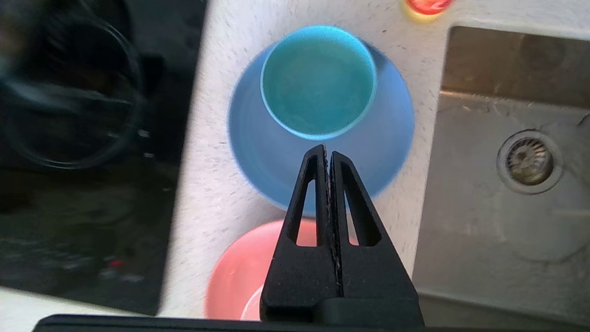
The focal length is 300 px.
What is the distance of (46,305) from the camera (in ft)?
1.209

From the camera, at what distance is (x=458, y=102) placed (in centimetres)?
55.8

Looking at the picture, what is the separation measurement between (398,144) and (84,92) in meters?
0.372

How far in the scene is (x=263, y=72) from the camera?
29.1cm

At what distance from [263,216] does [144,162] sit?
155mm

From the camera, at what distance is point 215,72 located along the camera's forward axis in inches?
13.85

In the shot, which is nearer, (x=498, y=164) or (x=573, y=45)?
(x=573, y=45)

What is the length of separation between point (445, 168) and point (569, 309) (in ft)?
1.051

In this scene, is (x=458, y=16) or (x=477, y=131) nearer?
(x=458, y=16)

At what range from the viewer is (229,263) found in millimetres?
324

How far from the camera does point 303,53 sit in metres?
0.309

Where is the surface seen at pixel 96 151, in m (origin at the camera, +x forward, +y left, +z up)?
(0.359, 0.240, 0.026)

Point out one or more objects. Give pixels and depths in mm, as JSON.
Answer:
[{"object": "grey-blue plate", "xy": [258, 156], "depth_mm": 331}, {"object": "teal bowl", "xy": [318, 80], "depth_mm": 326}]

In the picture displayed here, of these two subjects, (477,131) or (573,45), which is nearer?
(573,45)

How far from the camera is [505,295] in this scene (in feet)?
1.758

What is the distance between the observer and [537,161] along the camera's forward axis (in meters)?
0.547

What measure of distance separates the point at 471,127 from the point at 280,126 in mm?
405

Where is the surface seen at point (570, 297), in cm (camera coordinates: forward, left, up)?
(53.0, -48.2, -21.8)
